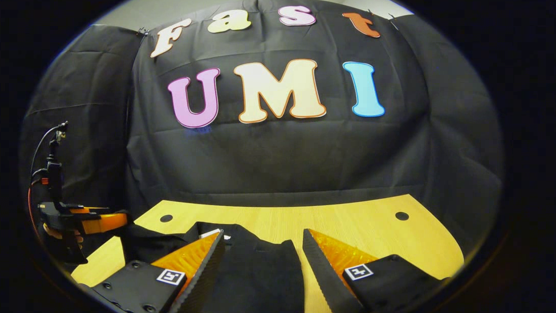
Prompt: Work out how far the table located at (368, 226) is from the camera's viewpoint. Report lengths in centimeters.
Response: 39.9 cm

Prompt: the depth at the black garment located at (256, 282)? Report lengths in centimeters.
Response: 23.7 cm

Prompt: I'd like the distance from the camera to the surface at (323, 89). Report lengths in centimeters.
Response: 62.0 cm

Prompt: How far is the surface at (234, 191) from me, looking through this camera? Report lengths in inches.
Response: 29.1 in

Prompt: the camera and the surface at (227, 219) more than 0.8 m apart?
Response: No

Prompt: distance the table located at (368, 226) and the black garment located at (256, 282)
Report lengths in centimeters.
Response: 35.3 cm

